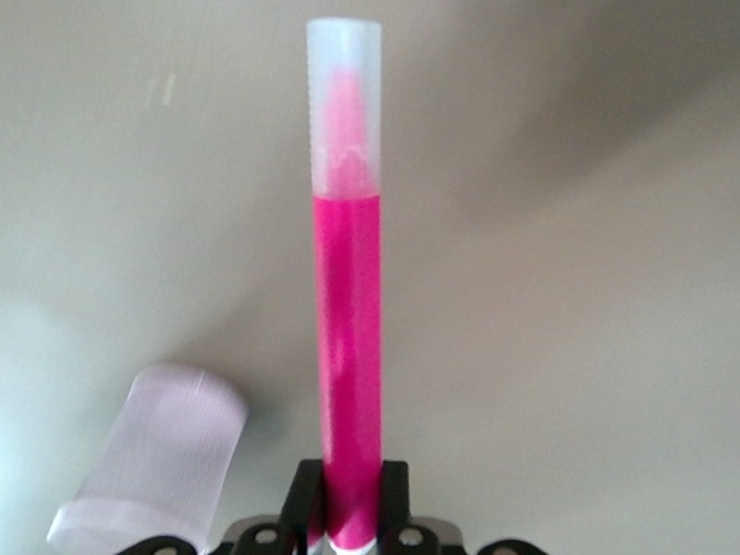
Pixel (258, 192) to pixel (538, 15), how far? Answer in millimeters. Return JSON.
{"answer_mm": 140}
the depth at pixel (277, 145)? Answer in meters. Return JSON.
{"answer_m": 0.247}
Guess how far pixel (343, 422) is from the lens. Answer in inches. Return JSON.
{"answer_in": 5.3}
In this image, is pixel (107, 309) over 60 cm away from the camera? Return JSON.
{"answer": false}
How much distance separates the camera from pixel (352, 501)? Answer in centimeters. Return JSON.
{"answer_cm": 14.0}
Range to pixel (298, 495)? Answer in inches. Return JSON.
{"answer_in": 5.4}
